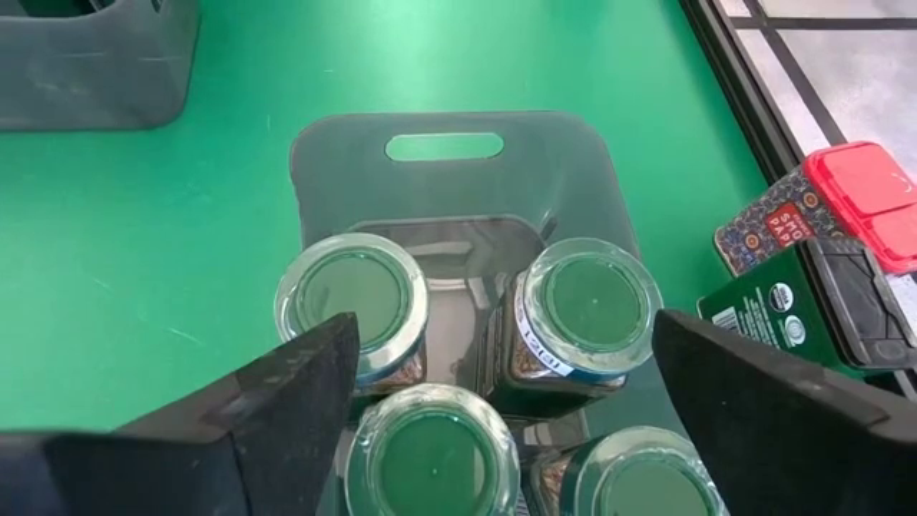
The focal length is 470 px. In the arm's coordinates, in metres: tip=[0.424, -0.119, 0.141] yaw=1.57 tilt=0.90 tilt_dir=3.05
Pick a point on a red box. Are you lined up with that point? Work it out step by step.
Red box: pixel (860, 188)
Spot straight below the gripper: (446, 437)
Error right in the picture ≈ 0.188 m
Error up in the picture ≈ 0.100 m
Picture right, in the arm's axes = (cos(yaw), sin(yaw)) = (cos(1.57), sin(1.57)) = (0.001, 1.000)
Picture up, in the arm's axes = (-sin(yaw), cos(yaw)) = (-1.000, 0.001)
Move = error right * picture right + error up * picture up = 0.188 * (0.001, 1.000) + 0.100 * (-1.000, 0.001) = (-0.100, 0.188) m
Target = tip + move = (0.424, -0.119) + (-0.100, 0.188) = (0.324, 0.069) m
Length of the move = sqrt((-0.100)^2 + 0.188^2) = 0.213 m
Lined up (within 0.02 m)? 0.213 >= 0.02, so no
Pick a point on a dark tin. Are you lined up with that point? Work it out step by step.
Dark tin: pixel (803, 307)
Spot straight below the gripper: (446, 437)
Error right in the picture ≈ 0.149 m
Error up in the picture ≈ 0.044 m
Picture right, in the arm's axes = (cos(yaw), sin(yaw)) = (cos(1.57), sin(1.57)) = (0.001, 1.000)
Picture up, in the arm's axes = (-sin(yaw), cos(yaw)) = (-1.000, 0.001)
Move = error right * picture right + error up * picture up = 0.149 * (0.001, 1.000) + 0.044 * (-1.000, 0.001) = (-0.044, 0.149) m
Target = tip + move = (0.424, -0.119) + (-0.044, 0.149) = (0.380, 0.030) m
Length of the move = sqrt((-0.044)^2 + 0.149^2) = 0.155 m
Lined up (within 0.02 m)? 0.155 >= 0.02, so no
